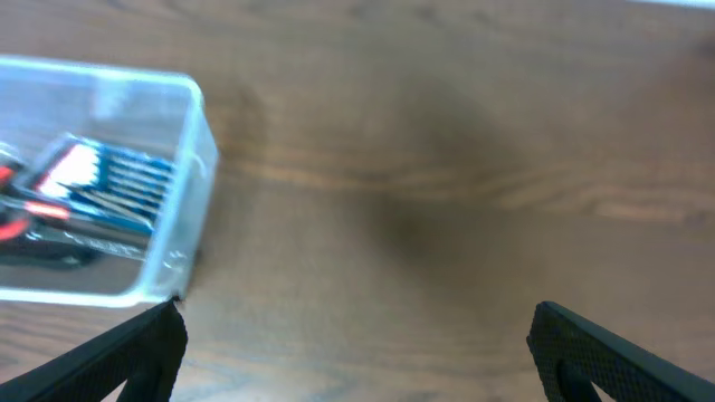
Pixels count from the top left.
Q: Fingertips to the container near (110, 152): how far? Reply in plain English.
A: That's about 37.0cm.
